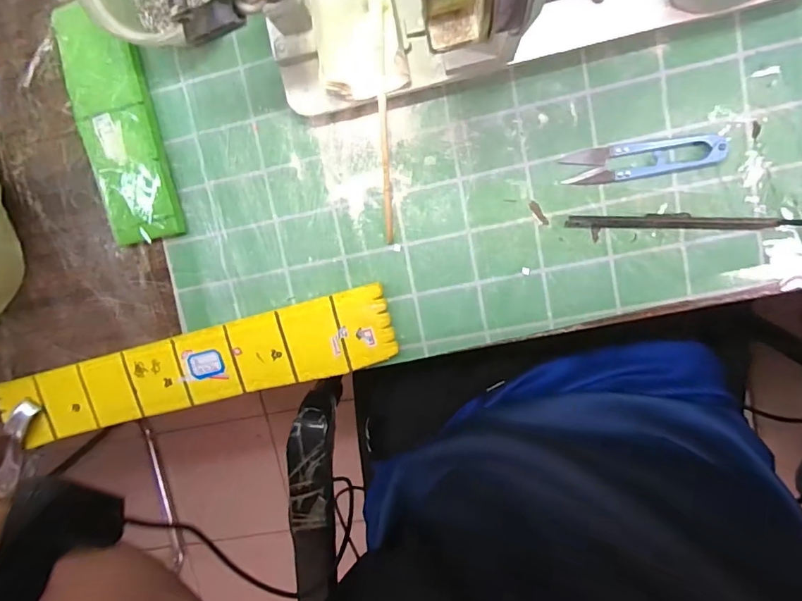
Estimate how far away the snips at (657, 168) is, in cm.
31.6
